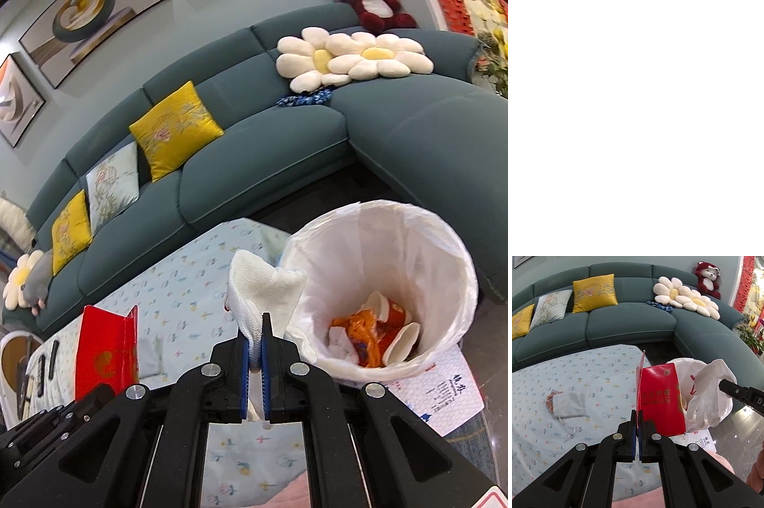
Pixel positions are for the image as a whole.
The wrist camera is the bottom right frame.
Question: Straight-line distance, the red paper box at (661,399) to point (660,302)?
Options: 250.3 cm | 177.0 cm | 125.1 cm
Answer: 125.1 cm

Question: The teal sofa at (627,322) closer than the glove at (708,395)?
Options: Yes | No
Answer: No

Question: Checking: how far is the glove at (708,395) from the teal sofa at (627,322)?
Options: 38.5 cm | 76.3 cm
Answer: 76.3 cm

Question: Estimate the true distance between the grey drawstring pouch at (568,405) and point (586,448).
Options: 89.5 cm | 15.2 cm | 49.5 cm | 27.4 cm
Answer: 27.4 cm

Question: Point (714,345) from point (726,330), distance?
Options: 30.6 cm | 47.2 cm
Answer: 47.2 cm

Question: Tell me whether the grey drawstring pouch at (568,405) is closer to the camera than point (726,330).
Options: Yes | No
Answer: Yes

